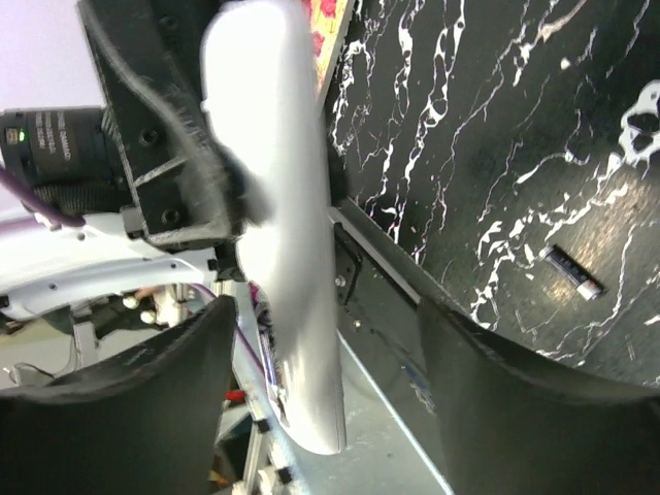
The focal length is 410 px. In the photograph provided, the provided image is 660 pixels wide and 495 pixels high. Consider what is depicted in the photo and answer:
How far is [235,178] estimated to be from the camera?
3.74 inches

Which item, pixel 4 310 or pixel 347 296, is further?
pixel 347 296

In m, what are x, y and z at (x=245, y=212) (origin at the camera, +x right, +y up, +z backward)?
(-0.022, 0.010, -0.099)

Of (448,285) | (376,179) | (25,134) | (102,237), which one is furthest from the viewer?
(376,179)

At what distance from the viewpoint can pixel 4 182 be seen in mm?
195

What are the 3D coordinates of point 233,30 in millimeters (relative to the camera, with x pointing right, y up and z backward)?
(-21, 47, -85)

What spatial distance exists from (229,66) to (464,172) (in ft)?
0.90

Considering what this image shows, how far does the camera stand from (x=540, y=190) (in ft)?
0.91

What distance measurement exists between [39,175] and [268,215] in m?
0.18

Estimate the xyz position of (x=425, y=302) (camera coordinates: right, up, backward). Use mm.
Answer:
(30, -17, -135)

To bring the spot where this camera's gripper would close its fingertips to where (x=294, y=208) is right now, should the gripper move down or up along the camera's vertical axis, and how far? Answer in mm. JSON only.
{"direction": "up", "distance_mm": 30}

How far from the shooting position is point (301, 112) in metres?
0.09

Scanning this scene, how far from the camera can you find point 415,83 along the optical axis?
0.36m

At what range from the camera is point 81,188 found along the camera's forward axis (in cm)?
21.7

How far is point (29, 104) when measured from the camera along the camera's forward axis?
1.783 ft

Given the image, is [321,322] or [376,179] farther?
[376,179]

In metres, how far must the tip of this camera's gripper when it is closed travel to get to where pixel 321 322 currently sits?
0.04

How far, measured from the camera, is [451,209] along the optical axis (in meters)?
0.35

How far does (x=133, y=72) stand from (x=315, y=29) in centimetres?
41.9

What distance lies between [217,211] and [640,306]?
251 millimetres

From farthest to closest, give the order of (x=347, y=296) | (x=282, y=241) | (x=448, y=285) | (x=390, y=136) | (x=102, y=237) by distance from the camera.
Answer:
1. (x=347, y=296)
2. (x=390, y=136)
3. (x=448, y=285)
4. (x=102, y=237)
5. (x=282, y=241)

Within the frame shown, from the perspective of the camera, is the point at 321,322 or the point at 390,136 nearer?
the point at 321,322

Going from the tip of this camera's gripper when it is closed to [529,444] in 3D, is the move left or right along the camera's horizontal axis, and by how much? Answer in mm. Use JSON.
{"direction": "right", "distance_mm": 33}

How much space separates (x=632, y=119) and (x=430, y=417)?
300 millimetres

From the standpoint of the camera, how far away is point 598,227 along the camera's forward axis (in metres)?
0.25

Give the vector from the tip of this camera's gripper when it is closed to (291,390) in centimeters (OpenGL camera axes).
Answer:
(-1.2, -2.4, 2.3)

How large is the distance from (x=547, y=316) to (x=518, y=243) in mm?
55
